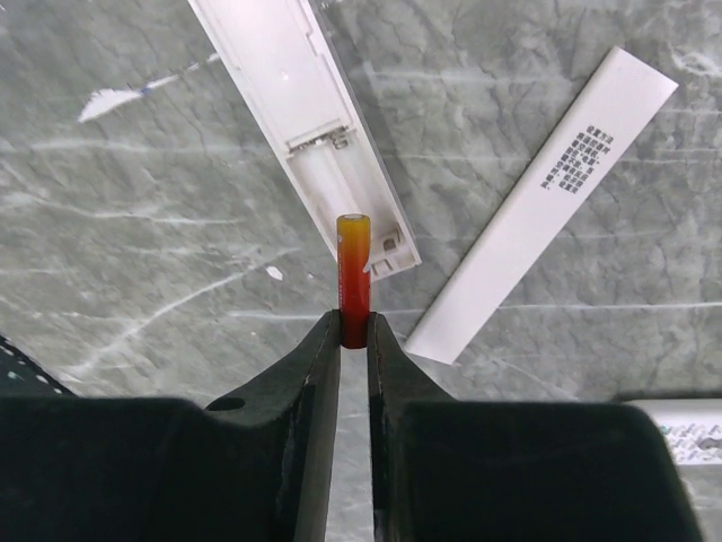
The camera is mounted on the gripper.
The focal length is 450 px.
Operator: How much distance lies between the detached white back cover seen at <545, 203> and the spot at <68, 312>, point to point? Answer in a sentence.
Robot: The straight-line distance between the detached white back cover seen at <545, 203> and the spot at <68, 312> is 0.213 m.
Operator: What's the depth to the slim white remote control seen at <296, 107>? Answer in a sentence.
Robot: Along the camera's viewing axis, the slim white remote control seen at <296, 107> is 0.131 m out.
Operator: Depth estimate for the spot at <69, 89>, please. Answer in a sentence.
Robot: The spot at <69, 89> is at a depth of 0.146 m.
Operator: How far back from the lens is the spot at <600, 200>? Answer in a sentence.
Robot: As far as I can tell, the spot at <600, 200> is 0.181 m from the camera.
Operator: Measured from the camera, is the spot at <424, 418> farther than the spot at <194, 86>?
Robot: no
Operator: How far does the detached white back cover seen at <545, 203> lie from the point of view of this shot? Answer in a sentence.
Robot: Relative to the camera, the detached white back cover seen at <545, 203> sits at a depth of 0.175 m.
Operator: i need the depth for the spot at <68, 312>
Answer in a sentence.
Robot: The z-distance from the camera to the spot at <68, 312> is 0.200 m.
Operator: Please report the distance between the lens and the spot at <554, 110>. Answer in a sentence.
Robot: From where the picture was taken, the spot at <554, 110> is about 0.159 m away.
